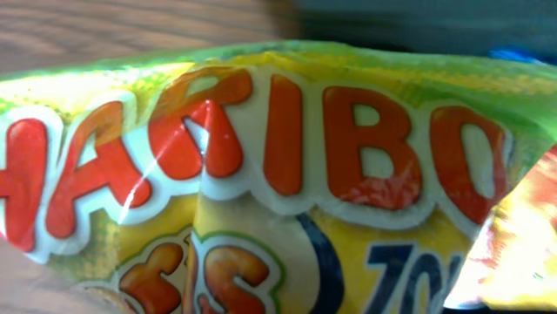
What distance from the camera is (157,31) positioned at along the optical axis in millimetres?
236

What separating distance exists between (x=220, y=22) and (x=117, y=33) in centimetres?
8.9

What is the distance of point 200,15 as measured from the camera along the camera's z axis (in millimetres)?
233

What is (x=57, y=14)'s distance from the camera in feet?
0.784

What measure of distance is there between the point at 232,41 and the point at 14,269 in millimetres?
305

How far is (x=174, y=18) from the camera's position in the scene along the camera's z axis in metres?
0.234

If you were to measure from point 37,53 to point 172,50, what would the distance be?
0.121 m

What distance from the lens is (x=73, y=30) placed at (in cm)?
24.0

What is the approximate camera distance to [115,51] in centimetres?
24.0

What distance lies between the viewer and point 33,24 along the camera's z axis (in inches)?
9.50

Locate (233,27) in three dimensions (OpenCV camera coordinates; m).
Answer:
(-0.038, -0.107, 0.232)

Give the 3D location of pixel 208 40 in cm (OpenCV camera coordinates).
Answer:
(-6.0, -9.7, 23.5)

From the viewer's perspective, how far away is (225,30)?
0.764ft

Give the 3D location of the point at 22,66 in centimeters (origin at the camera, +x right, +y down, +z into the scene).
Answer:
(-22.7, -7.9, 24.7)

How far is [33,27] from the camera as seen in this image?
0.241 m
